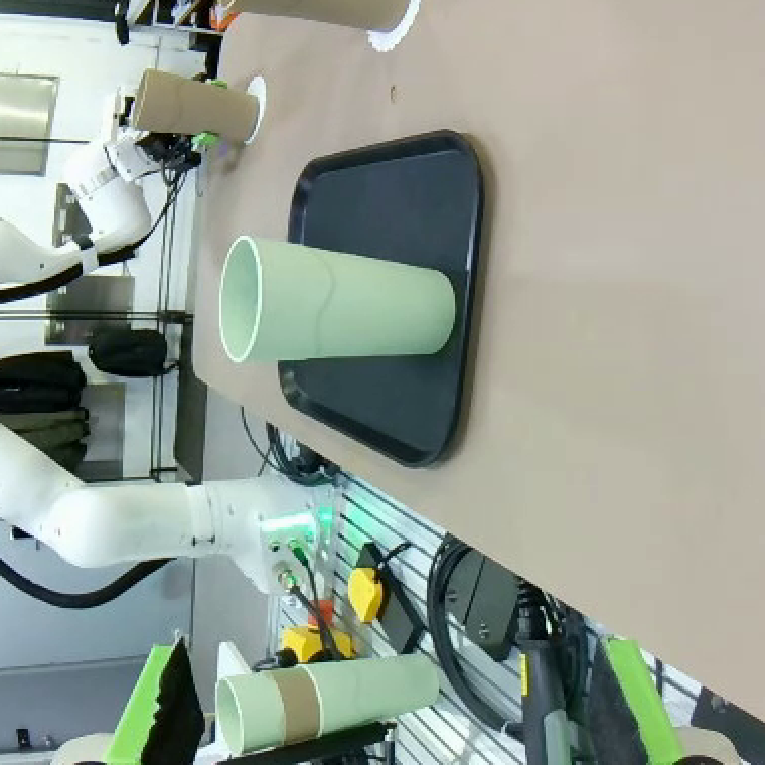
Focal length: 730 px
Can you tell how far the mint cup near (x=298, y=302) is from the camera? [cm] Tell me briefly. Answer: Roughly 45.8cm from the viewpoint.
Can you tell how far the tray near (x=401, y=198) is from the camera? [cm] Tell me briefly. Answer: Roughly 59.2cm from the viewpoint.
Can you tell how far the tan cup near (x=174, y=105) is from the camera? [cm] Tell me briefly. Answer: Roughly 83.9cm from the viewpoint.
